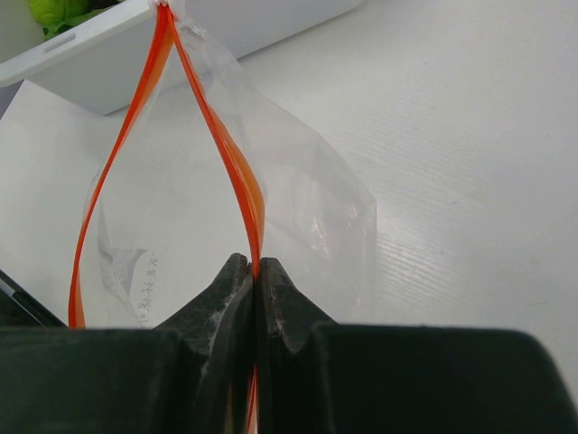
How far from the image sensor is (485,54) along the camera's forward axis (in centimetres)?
38.6

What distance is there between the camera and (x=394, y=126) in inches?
15.46

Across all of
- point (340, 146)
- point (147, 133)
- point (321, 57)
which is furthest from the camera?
point (147, 133)

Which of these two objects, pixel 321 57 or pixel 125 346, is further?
pixel 321 57

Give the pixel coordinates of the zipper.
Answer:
(108, 167)

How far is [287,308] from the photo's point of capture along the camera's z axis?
0.303 ft

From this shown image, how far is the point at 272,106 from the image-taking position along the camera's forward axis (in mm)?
431

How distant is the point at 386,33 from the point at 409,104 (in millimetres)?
88

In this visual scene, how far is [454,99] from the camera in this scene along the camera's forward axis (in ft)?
1.259

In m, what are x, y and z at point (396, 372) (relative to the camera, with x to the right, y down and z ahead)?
(0.009, 0.013, 0.033)

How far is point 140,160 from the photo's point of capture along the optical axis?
1.527 feet

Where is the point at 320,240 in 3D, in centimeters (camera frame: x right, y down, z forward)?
(2.9, 2.3, 37.7)

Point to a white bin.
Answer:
(42, 54)

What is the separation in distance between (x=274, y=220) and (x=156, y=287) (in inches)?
5.99

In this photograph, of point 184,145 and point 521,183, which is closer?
point 521,183

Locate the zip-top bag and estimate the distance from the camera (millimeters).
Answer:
(314, 208), 387 millimeters

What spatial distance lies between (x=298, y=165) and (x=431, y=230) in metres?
0.141

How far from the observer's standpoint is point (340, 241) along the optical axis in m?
0.374

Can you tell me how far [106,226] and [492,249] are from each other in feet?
1.335

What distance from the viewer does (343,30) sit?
17.03 inches
